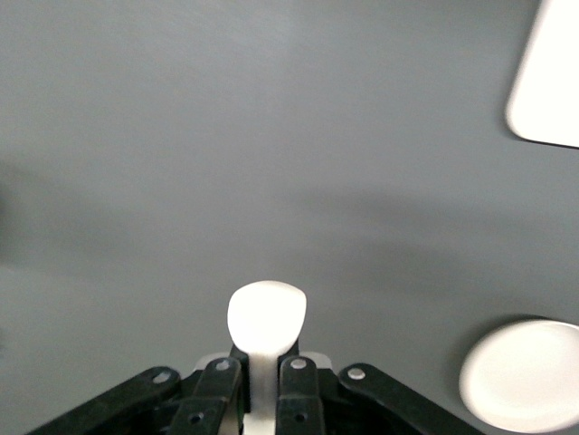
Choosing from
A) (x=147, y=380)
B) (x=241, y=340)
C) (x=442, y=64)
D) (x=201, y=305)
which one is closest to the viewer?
(x=147, y=380)

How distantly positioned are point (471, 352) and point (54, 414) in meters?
0.71

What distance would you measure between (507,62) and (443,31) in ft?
0.27

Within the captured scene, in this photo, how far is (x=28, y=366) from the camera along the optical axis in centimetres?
58.4

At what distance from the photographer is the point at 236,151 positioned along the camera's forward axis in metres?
0.45

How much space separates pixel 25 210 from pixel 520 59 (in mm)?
663

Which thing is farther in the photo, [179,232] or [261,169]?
[179,232]

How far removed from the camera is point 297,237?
1.568 ft

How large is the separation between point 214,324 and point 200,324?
0.89 inches

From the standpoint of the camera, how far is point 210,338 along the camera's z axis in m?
0.54

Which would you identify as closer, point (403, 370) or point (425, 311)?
point (425, 311)

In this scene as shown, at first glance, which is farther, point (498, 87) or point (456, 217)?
point (456, 217)

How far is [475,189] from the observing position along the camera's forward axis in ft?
1.45

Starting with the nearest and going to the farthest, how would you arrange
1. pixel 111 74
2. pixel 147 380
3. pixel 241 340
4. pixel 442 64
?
pixel 147 380, pixel 241 340, pixel 442 64, pixel 111 74

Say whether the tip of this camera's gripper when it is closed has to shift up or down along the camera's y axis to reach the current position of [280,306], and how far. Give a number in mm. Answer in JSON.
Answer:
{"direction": "up", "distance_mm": 27}

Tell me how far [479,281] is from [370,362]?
7.87 inches

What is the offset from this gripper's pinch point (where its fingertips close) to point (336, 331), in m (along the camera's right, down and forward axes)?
(0.077, 0.101, 0.357)

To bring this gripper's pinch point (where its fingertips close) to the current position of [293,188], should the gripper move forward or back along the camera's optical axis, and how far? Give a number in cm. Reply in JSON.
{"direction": "forward", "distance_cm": 29.2}

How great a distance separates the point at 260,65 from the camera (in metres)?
0.41

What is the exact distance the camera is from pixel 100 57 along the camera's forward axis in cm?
41.9

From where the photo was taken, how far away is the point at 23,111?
44.6 centimetres

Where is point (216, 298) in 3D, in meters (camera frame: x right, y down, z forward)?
(-0.112, 0.114, 0.517)

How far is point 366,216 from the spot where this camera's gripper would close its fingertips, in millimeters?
324

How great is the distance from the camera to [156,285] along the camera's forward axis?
517 millimetres

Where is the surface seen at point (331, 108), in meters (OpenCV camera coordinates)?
(0.047, -0.136, 0.421)

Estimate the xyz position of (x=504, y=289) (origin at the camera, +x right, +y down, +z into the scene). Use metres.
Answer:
(0.295, 0.095, 0.483)

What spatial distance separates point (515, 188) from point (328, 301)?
28.4 cm
